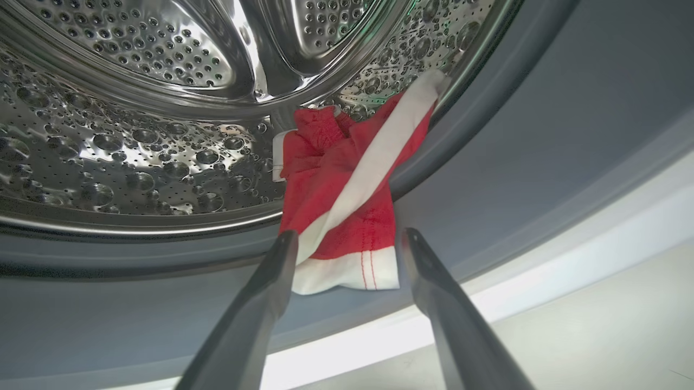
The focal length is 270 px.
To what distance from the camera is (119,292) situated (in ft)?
0.461

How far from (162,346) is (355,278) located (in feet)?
0.329

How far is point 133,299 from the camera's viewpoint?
0.141m

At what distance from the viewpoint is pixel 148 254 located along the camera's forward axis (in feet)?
0.508

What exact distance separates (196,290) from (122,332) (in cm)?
3.8

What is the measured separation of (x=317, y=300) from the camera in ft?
0.472

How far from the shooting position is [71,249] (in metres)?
0.137

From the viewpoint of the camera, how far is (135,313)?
13.6cm

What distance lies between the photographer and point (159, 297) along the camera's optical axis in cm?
14.5

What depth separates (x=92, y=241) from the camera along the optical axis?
149mm

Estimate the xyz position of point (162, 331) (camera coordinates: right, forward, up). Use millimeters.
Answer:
(-93, 132, -71)

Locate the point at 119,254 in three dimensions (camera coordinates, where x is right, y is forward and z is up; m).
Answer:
(-0.131, 0.149, -0.036)
